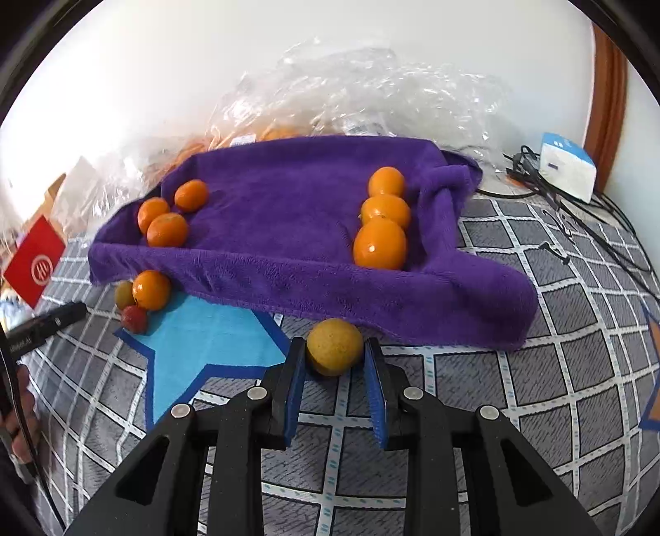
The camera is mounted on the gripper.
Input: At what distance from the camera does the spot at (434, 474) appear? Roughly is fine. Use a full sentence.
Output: The distance from the camera to the spot at (434, 474) is 4 centimeters.
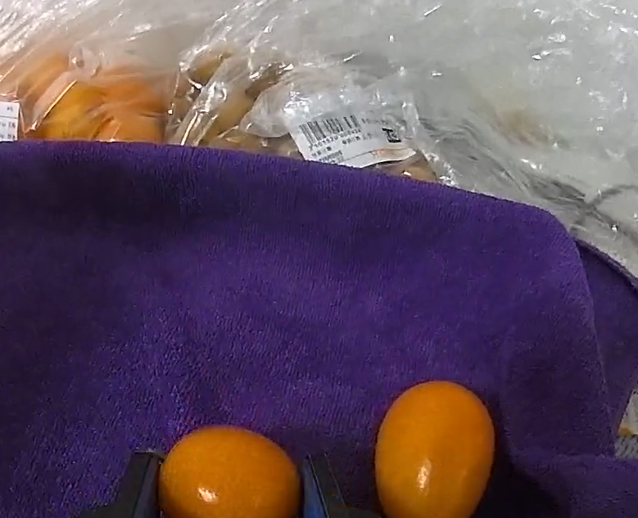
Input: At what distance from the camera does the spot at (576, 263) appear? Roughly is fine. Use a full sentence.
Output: The distance from the camera to the spot at (576, 263) is 15 centimeters.
